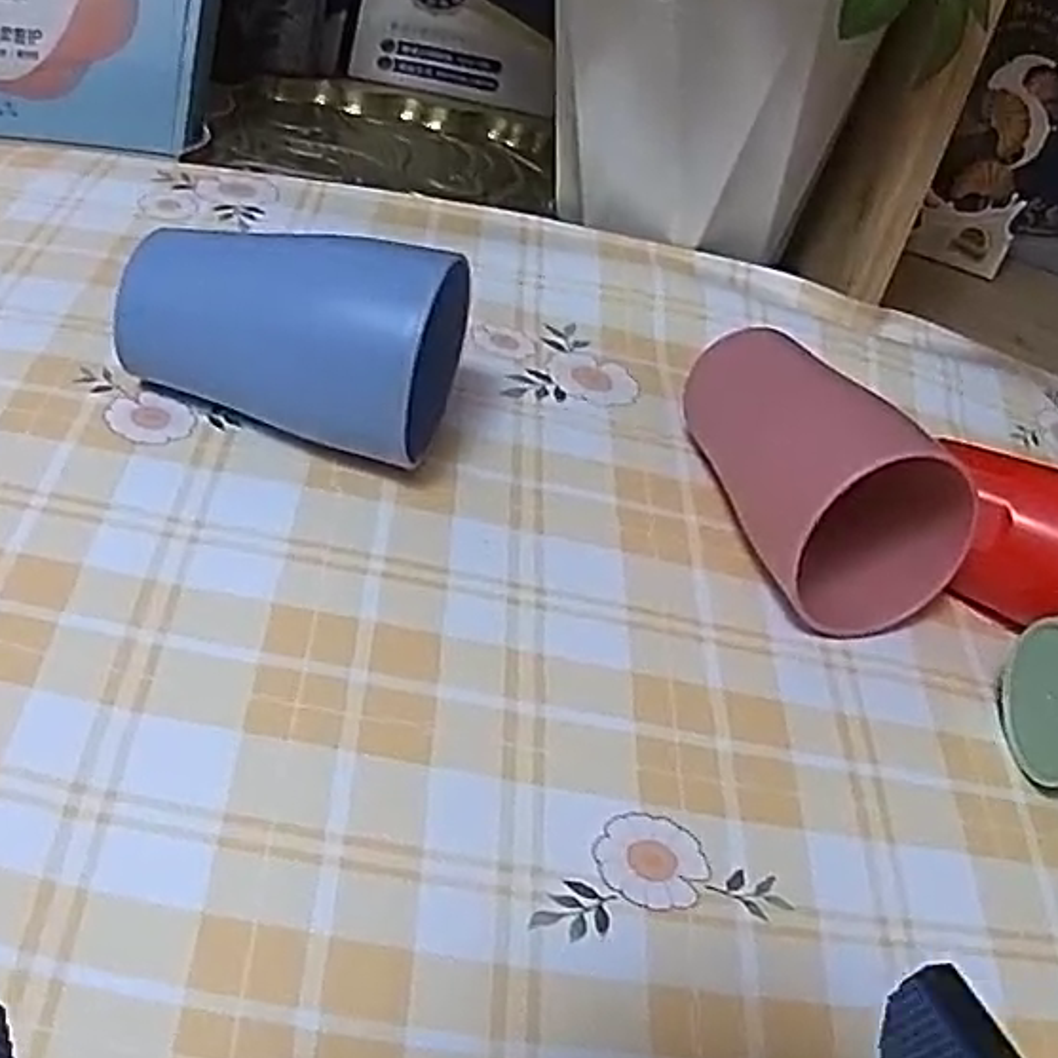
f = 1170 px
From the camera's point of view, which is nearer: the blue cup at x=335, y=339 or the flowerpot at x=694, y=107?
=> blue cup
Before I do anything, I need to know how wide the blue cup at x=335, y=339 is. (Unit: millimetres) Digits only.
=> 63
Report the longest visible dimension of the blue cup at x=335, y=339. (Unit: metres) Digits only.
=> 0.117
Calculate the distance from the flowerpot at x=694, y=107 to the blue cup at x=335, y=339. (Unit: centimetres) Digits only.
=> 26.5
